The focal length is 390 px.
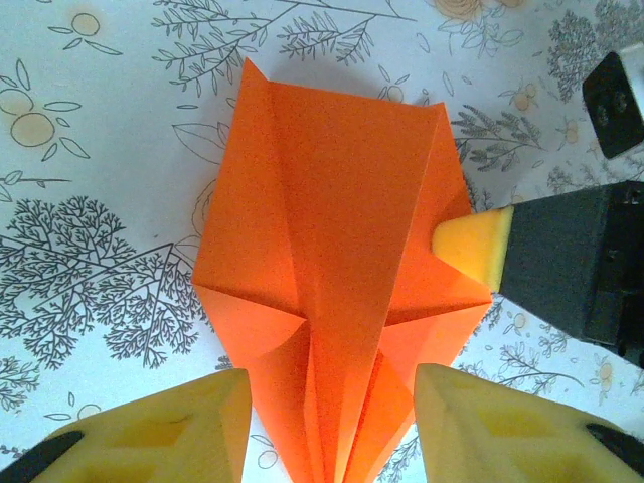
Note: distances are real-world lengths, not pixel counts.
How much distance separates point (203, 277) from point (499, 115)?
7.32 inches

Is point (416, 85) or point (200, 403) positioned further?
point (416, 85)

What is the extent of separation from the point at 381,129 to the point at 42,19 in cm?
12.3

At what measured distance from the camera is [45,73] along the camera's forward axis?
135 millimetres

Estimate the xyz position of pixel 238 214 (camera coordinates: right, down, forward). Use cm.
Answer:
(-3.3, -1.0, 14.9)

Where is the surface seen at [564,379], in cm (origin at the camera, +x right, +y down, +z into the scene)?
(15.3, 8.8, 24.8)

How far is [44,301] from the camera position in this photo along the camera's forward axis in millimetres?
135

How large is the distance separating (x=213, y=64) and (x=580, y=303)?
0.546 ft

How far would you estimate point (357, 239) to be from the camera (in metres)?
0.145

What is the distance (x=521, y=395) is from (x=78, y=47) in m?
0.172

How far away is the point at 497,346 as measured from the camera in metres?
0.224

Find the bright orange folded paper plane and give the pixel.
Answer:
[331, 232]

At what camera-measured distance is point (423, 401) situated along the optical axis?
0.086 meters

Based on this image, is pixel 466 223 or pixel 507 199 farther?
pixel 507 199

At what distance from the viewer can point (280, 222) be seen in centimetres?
16.0

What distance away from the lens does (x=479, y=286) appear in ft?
0.603

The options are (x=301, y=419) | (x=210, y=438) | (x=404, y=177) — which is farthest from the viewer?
(x=301, y=419)

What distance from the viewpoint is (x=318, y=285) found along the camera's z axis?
0.508 ft
